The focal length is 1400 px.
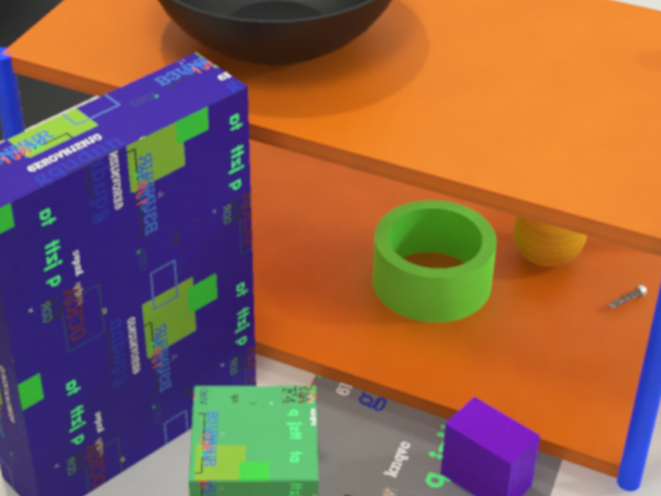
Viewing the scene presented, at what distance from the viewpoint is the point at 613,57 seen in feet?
3.414

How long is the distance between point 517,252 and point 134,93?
0.426m

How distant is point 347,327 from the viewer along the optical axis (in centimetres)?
112.3

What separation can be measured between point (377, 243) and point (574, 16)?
234 millimetres

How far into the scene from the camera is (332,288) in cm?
115.9

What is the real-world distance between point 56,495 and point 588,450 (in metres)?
0.385

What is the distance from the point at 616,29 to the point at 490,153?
0.193 meters

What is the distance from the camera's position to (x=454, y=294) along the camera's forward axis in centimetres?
111.3

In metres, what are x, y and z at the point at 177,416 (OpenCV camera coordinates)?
(-0.113, 0.125, 1.036)

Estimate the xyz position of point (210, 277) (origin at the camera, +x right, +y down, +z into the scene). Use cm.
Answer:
(-8.4, 2.0, 97.9)

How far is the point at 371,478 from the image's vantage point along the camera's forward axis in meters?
1.024

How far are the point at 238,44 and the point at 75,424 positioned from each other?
28.7cm

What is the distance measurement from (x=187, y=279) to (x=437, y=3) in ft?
1.021

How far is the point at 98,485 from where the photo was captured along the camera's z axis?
39.77 inches

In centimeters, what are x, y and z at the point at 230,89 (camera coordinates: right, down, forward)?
(-6.5, -10.2, 90.2)

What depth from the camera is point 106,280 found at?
0.905 meters

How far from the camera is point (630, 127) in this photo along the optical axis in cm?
97.4

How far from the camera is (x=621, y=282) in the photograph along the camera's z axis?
1171 millimetres
